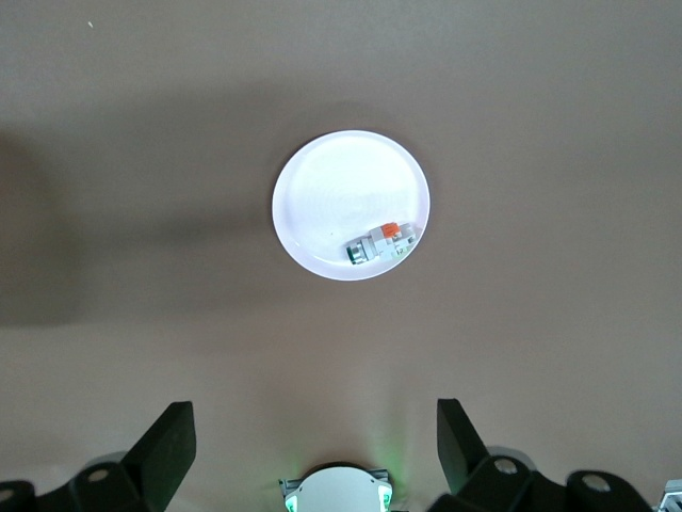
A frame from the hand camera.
Prompt: Where does the plate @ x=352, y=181 sit, left or right, with respect to the gripper?
Response: Right

Prompt: In the direction the gripper is pointing, how far off is the plate?
Response: Approximately 33.2cm

